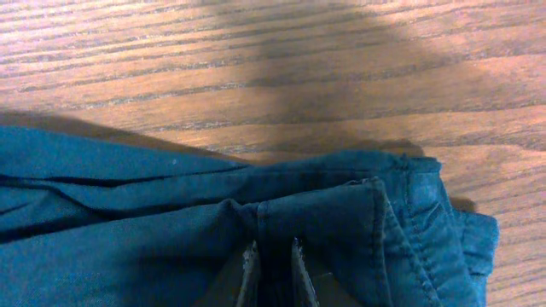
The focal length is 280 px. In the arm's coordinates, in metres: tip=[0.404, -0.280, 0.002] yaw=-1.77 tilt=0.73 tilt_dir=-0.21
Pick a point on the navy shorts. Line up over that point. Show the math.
Navy shorts: at (128, 212)
Going straight down, the gripper lands at: (271, 250)
Error right in the picture ~ -0.058 m
Error up in the picture ~ 0.013 m
Picture right, in the arm's axes = (cos(yaw), sin(yaw)) = (cos(-1.77), sin(-1.77)) = (-0.198, -0.980)
Picture up, in the arm's axes = (-sin(yaw), cos(yaw)) = (0.980, -0.198)
Move = error right * picture right + error up * picture up = -0.058 * (-0.198, -0.980) + 0.013 * (0.980, -0.198) = (0.024, 0.054) m
Goal = tip + move = (0.404, -0.280) + (0.024, 0.054) = (0.428, -0.226) m
Length of the move = sqrt(0.024**2 + 0.054**2) = 0.059 m
Lined up to begin with (within 0.02 m)? 0.059 >= 0.02, so no
